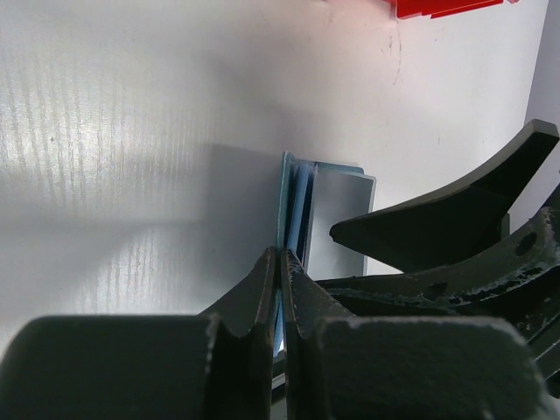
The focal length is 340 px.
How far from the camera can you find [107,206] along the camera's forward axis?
14.3 centimetres

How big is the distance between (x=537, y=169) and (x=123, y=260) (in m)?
0.187

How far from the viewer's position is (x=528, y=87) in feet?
1.960

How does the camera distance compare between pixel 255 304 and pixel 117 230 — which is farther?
pixel 117 230

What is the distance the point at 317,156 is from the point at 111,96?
5.21 inches

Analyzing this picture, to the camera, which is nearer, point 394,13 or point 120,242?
point 120,242

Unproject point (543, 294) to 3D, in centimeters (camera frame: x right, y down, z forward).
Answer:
(7.4, 2.2, 9.6)

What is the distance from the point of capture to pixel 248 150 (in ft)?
0.623

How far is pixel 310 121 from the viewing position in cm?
22.1

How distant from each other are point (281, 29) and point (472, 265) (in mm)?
157

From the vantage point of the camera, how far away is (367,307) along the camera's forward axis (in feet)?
0.469

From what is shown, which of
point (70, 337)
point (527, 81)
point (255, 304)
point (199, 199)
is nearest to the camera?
point (70, 337)

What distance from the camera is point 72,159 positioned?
0.130 m

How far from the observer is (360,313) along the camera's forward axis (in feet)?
0.482

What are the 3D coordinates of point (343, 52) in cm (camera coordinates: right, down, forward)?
(4.1, -11.1, 23.2)

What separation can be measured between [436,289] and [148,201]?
124mm

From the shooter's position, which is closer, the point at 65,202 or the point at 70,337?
the point at 70,337

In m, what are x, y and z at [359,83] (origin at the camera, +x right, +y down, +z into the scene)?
(0.056, -0.096, 0.250)

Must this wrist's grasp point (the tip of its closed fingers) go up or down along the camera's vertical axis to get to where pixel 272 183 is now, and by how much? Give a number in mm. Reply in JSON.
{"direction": "up", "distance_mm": 37}

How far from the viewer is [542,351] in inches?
3.85

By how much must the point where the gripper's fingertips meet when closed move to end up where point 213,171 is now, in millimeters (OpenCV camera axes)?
(-34, -40, 27)

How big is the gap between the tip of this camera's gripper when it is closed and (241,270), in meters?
0.060

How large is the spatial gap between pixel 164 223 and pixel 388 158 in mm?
210

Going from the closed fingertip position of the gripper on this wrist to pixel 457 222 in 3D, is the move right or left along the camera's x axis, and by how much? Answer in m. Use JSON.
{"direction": "right", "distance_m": 0.092}

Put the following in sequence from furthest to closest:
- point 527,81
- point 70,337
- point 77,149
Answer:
point 527,81
point 77,149
point 70,337

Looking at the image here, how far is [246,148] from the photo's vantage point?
7.43 inches

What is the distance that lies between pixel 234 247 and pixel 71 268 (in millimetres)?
83
